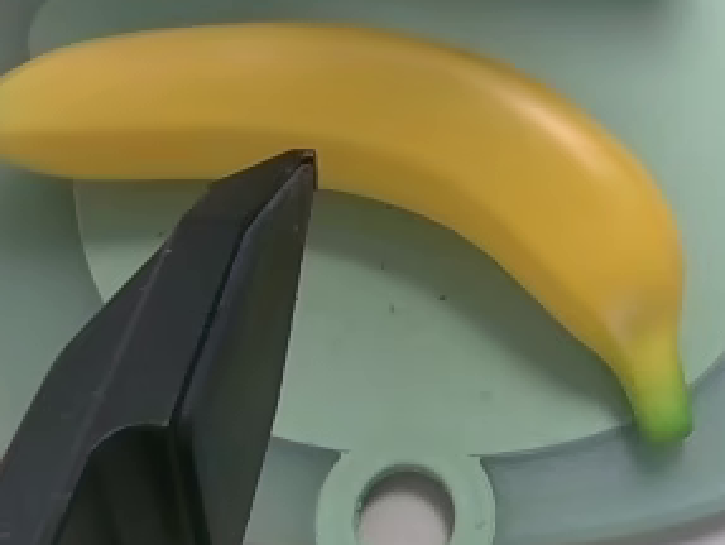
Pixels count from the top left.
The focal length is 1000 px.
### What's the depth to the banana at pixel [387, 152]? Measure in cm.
roughly 21.5 cm

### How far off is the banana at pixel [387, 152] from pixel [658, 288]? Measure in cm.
roughly 6.4 cm

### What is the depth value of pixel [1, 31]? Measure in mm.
roughly 268 mm

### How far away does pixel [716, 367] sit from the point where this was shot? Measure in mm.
roughly 217 mm

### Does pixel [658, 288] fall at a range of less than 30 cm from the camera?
yes

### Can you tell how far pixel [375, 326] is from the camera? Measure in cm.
roughly 22.8 cm

